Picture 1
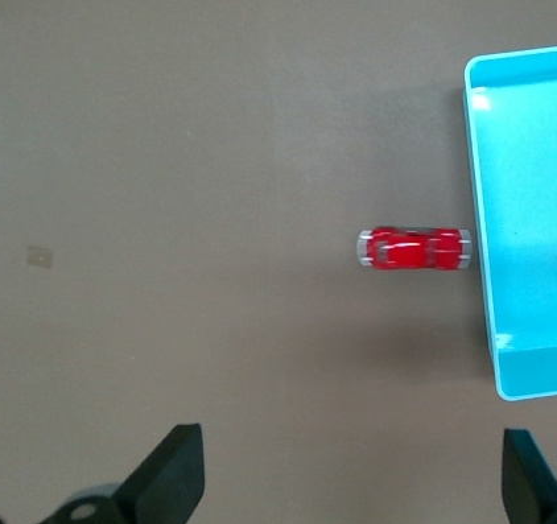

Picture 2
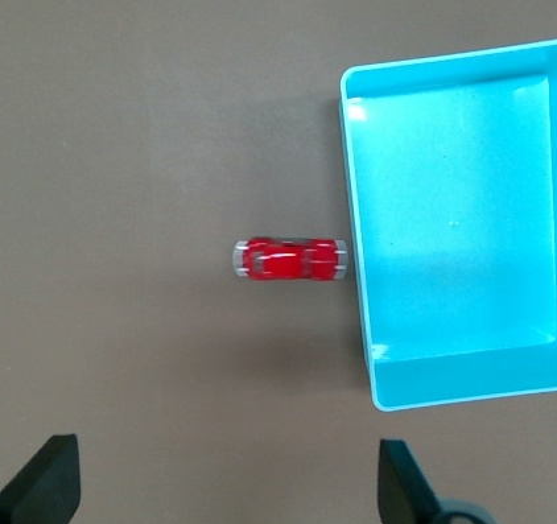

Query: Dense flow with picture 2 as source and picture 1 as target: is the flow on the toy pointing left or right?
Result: right
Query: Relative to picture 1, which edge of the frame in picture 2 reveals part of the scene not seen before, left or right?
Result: right
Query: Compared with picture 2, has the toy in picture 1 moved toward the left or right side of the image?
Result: right
